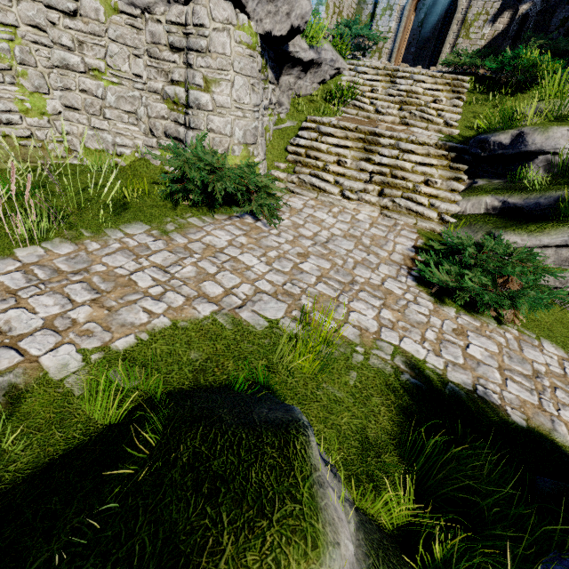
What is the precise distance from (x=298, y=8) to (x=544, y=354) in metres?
8.55

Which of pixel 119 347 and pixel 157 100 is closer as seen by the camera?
pixel 119 347

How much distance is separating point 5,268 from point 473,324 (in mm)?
6512

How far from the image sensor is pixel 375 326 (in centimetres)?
399

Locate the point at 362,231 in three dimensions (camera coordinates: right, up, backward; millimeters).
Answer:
(1749, 1189, -6395)

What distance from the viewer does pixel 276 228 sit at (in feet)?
17.9

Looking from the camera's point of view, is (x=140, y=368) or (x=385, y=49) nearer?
(x=140, y=368)

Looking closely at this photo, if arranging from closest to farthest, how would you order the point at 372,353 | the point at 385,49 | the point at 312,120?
the point at 372,353 < the point at 312,120 < the point at 385,49

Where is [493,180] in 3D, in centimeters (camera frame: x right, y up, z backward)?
(520, 257, -706)

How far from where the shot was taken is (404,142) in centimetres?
796

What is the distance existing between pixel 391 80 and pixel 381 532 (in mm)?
12897

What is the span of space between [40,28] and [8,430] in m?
8.19

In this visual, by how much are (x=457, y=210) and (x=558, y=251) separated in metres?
2.20

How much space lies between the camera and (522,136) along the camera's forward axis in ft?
21.1

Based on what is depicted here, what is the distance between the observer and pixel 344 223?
656cm

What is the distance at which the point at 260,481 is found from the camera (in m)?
1.45

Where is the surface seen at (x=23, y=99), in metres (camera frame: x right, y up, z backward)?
(-5.67, 4.03, -6.18)

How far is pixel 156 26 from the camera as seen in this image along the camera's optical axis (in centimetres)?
599

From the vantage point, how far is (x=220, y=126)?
6.11 meters

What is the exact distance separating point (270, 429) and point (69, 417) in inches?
66.3

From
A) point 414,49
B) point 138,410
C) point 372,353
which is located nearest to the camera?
point 138,410

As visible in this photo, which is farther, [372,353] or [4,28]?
[4,28]

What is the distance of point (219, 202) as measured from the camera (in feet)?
18.7
